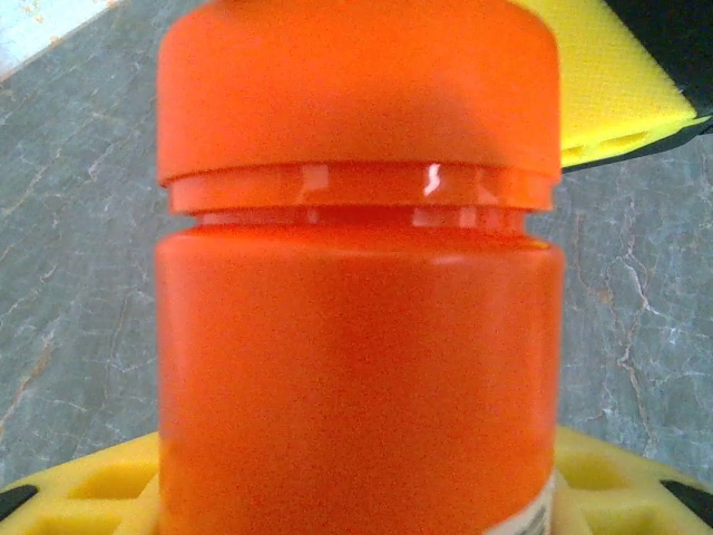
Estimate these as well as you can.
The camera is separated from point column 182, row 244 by 2.1 inches.
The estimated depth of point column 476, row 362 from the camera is 2.0 inches.
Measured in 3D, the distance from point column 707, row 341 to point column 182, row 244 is 13.6 inches.
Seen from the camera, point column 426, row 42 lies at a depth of 1.8 inches.
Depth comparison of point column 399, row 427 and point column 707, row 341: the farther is point column 707, row 341.
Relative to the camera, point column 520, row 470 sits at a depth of 2.2 inches.
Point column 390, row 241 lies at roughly 1.9 inches from the camera.
